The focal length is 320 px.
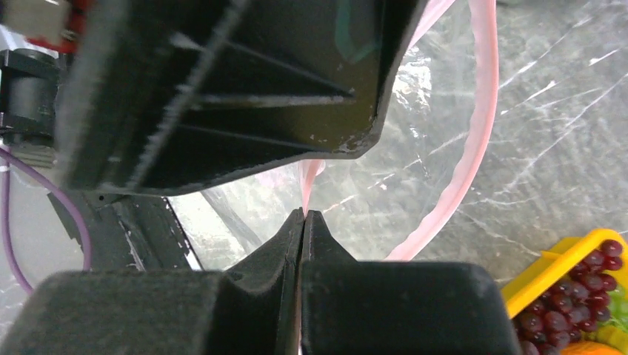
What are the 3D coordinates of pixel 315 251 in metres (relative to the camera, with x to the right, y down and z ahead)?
(-0.001, 0.022, 0.092)

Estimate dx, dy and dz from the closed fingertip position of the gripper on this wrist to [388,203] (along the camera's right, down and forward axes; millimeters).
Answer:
(97, 17, 277)

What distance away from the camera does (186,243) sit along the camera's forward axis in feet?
1.347

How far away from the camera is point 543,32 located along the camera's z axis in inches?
17.97

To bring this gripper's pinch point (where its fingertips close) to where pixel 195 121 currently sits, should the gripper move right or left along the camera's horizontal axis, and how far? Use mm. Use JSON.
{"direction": "left", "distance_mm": 16}

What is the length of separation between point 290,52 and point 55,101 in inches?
13.70

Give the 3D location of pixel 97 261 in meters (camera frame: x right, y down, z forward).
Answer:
(-0.277, 0.106, 0.396)

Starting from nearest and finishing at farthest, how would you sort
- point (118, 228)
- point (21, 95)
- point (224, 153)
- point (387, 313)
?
point (387, 313) → point (224, 153) → point (21, 95) → point (118, 228)

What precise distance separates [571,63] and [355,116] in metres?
0.527

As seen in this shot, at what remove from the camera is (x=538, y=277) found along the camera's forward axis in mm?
373

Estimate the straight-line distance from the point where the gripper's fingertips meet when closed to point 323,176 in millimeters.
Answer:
277

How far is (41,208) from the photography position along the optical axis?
40.2 centimetres

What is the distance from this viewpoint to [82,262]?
0.399 meters

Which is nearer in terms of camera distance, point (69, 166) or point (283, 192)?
point (69, 166)

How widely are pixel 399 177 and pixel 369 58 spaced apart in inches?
14.69

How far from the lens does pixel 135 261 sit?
40.1cm

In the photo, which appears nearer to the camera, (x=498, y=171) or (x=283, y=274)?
(x=283, y=274)

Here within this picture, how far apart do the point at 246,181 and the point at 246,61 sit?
37.7 cm

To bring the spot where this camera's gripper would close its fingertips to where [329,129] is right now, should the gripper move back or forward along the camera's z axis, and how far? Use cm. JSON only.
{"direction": "back", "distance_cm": 6.2}

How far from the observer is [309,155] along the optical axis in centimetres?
9.4

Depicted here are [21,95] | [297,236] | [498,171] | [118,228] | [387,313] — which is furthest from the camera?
[498,171]

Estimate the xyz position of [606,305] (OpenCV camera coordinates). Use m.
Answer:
(0.338, 0.152, 0.374)

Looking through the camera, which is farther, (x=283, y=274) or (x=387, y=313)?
(x=283, y=274)

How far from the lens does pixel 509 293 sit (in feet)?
1.312

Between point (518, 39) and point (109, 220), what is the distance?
1.992 feet

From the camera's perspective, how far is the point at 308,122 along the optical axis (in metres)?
0.079

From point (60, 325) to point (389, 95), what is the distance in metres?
0.078
